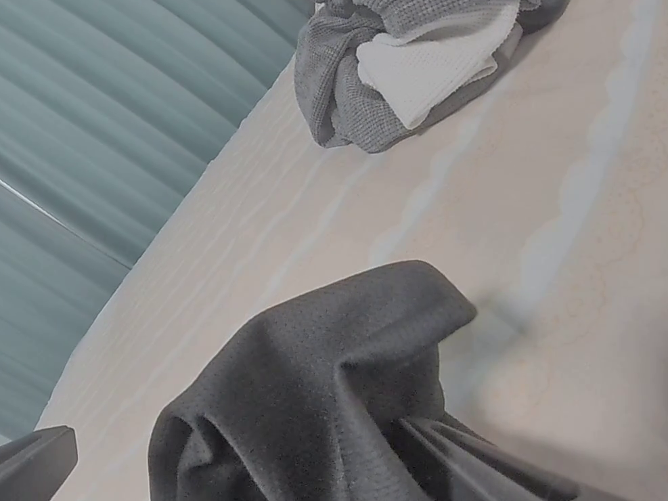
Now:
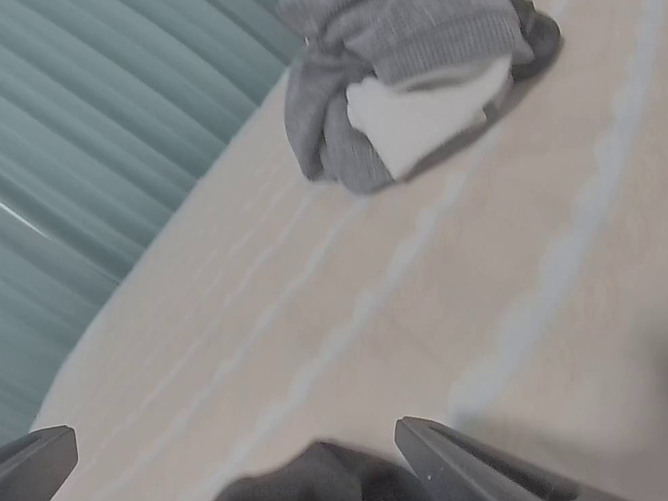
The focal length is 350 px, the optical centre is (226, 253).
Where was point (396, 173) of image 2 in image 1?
[408, 123]
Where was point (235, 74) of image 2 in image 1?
[246, 58]
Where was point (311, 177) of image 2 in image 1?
[323, 141]
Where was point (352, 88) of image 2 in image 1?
[362, 46]
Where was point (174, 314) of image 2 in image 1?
[185, 287]
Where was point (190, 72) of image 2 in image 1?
[200, 56]
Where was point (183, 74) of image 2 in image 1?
[193, 58]
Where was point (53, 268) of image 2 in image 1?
[65, 254]
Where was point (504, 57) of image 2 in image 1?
[512, 3]
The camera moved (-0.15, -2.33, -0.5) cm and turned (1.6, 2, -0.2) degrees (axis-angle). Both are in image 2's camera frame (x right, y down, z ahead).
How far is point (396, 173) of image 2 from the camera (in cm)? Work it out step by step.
In image 1: (408, 123)
Lens distortion: too large to triangulate
Estimated depth ≈ 19.9 cm
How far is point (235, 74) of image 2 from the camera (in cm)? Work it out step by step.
In image 1: (246, 58)
Lens distortion: too large to triangulate
Estimated depth ≈ 131.8 cm
